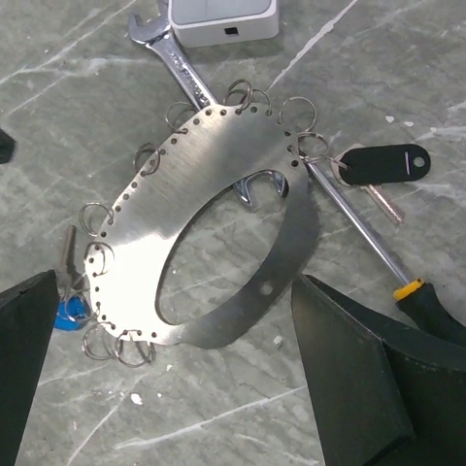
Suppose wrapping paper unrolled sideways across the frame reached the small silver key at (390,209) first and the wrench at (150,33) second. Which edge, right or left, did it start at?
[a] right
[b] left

a

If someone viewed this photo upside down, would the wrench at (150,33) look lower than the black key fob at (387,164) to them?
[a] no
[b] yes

b

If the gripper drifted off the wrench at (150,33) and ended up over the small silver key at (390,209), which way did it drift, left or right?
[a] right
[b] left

a

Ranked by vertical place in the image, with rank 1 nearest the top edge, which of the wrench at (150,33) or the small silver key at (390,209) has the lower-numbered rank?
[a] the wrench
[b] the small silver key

a

